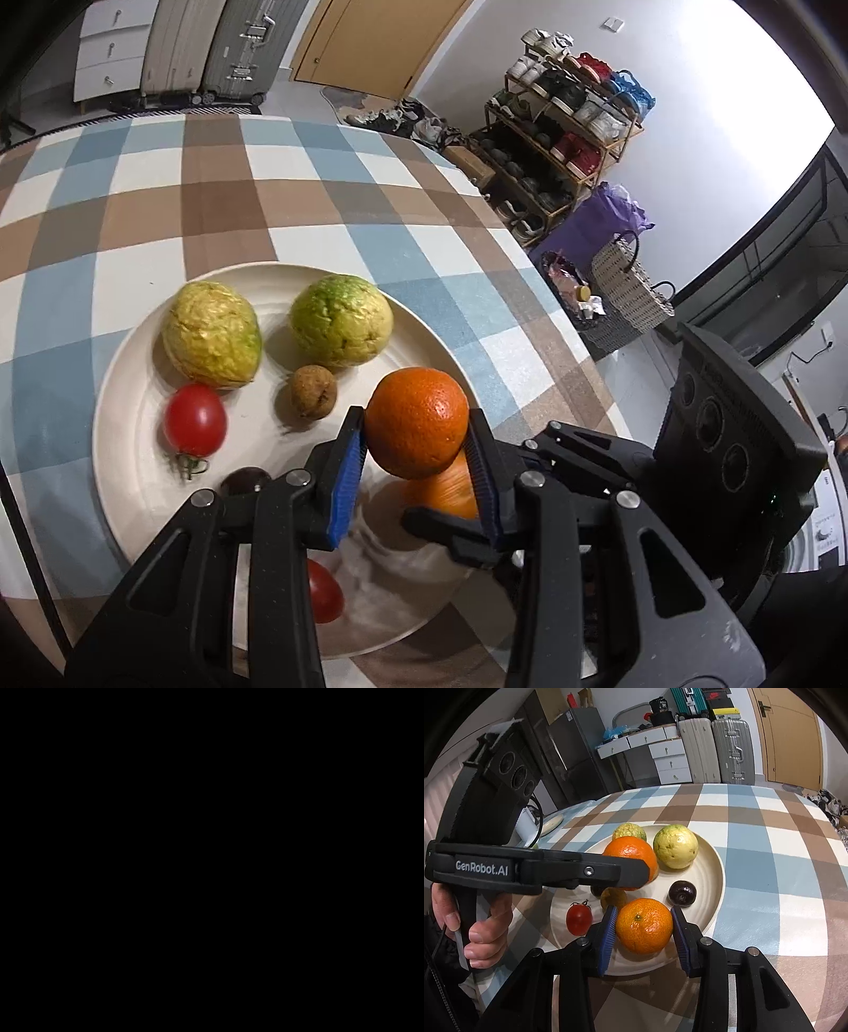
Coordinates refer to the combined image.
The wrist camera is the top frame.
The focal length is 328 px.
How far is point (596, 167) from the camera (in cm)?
116.7
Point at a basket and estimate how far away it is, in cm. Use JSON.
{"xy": [625, 302], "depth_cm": 90.4}
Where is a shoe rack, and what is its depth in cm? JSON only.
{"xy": [562, 121], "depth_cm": 121.5}
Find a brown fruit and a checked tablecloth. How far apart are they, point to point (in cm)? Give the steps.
Brown fruit: at (312, 392), depth ≈ 14.1 cm
Checked tablecloth: at (212, 185), depth ≈ 20.5 cm
Offset across the image ≈ 18.6 cm
Depth offset = 20.5 - 14.1 = 6.4 cm
Total distance = sqrt(offset across the image^2 + depth offset^2) = sqrt(18.6^2 + 6.4^2) = 19.7 cm
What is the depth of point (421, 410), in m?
0.104
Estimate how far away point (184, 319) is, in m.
0.106
